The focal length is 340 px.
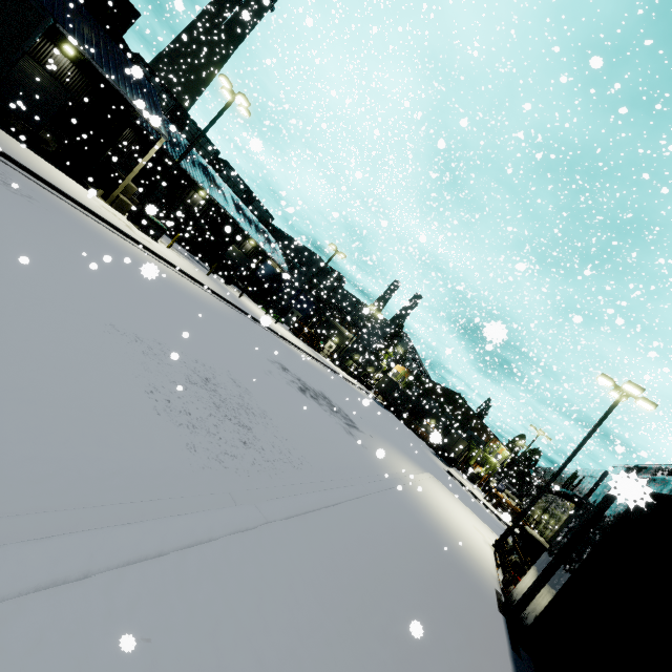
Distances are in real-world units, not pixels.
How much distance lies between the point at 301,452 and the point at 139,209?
18644 millimetres

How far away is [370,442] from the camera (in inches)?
677

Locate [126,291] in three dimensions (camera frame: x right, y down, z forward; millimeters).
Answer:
(-5874, -1251, 9422)

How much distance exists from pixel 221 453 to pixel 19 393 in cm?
287

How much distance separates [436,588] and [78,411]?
23.4ft

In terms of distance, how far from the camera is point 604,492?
28.5 feet

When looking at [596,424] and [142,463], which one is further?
[596,424]

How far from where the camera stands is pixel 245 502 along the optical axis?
488cm

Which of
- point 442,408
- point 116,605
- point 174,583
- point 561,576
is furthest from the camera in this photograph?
point 442,408

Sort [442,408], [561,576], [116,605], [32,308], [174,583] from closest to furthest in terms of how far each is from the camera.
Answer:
[116,605], [174,583], [32,308], [561,576], [442,408]

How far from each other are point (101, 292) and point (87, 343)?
303 centimetres

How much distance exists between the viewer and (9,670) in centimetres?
176

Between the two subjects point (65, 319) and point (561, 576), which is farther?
point (561, 576)

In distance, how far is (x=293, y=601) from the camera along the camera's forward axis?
364 centimetres

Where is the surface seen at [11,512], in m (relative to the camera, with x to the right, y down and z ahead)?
(-2.55, 1.39, 2.64)

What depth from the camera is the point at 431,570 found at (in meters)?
7.36

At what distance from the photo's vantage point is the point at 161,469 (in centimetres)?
430

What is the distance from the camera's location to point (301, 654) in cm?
314

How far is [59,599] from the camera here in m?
2.17

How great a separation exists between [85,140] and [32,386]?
92.0 feet

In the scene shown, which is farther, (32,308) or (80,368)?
(32,308)

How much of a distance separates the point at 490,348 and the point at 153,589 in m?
8.12

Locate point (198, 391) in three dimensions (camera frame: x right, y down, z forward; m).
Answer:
(-2.95, 1.18, 7.22)
